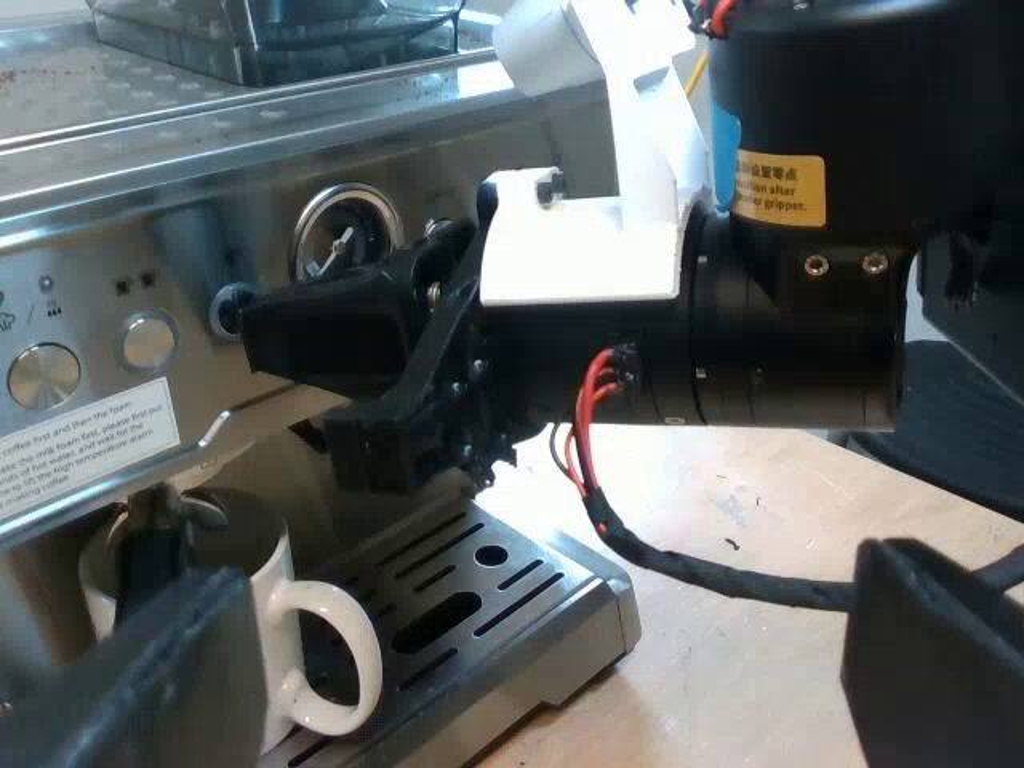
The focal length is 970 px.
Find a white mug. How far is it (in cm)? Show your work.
Position in the image: (253, 544)
Endpoints: (249, 496), (334, 735)
Size in the image = sqrt((334 - 249)^2 + (735 - 496)^2) = 254 px
Physical size ≈ 10.8 cm
Depth = focal length * physical size / size in the image = 970 * 10.8 / 254 = 41.2 cm
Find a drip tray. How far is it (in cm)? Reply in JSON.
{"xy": [496, 623], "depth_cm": 49.1}
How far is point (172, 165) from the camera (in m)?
0.272
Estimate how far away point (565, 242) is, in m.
0.240
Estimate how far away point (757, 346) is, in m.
0.225
